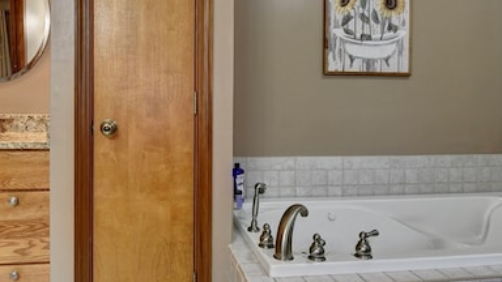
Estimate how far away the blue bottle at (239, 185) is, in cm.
197.2
